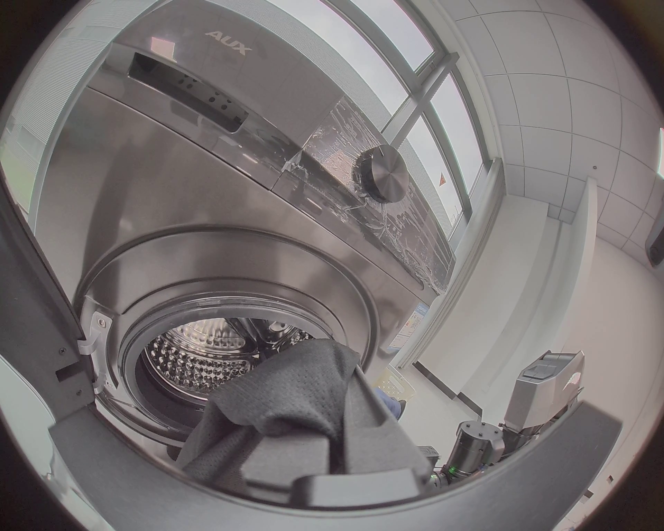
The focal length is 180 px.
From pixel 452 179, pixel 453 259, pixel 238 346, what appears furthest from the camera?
pixel 452 179

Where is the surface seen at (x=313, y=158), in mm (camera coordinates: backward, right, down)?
(-129, -15, -84)

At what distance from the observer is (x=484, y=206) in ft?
5.195

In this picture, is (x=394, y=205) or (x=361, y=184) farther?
(x=394, y=205)

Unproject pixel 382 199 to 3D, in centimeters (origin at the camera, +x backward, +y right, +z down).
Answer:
(-16.7, 5.0, -6.4)

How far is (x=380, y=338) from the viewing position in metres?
0.294

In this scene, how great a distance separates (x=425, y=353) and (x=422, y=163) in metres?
2.199

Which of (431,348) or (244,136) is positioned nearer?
(244,136)

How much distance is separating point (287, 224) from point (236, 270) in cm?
6.3

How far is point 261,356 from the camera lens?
53.3 cm

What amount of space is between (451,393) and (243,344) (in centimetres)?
246.3

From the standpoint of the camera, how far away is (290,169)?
0.130 m

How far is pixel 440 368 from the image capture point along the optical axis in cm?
184.2

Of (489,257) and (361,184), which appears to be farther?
(489,257)

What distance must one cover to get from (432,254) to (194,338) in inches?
23.40

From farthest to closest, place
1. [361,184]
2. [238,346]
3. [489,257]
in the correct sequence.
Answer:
[489,257]
[238,346]
[361,184]

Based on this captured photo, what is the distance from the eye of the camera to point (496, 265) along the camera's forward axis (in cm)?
172.1

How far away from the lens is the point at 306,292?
19.7 centimetres

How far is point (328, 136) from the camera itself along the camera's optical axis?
5.12 inches

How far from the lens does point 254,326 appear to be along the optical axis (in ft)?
1.630

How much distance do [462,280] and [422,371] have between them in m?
1.279

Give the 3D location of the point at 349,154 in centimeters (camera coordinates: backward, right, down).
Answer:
(-14.5, 1.6, -9.9)

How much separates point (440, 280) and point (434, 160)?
1516 millimetres
